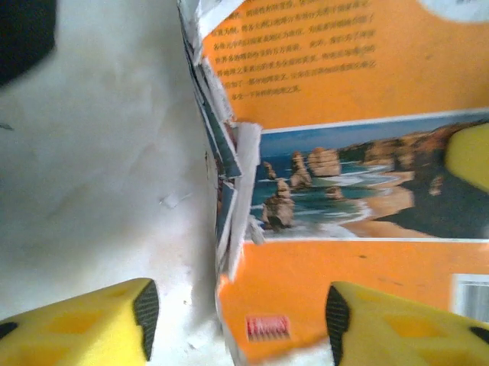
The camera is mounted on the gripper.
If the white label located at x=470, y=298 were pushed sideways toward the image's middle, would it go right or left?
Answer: Left.
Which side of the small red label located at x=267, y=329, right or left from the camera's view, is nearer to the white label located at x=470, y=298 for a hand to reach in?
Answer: Right.
